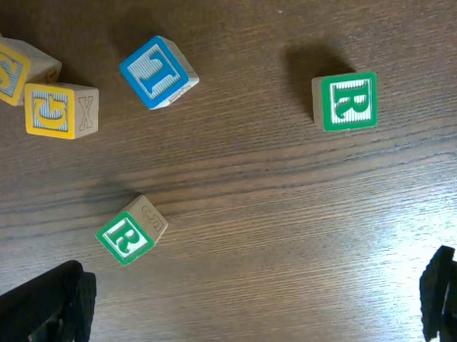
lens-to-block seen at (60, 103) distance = 19 cm.
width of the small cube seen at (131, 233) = 4 cm.
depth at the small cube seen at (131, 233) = 21 cm.
